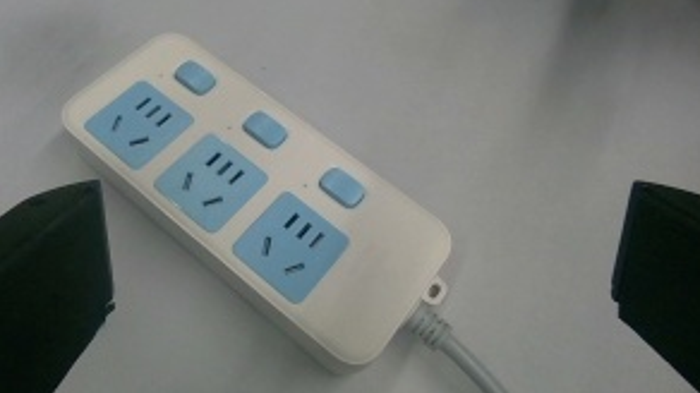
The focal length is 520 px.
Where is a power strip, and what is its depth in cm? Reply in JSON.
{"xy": [312, 236], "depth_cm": 20.3}
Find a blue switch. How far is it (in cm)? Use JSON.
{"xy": [341, 185], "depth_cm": 21.3}
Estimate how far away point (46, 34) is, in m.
0.279
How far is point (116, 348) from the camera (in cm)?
20.5
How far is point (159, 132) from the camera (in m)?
0.220
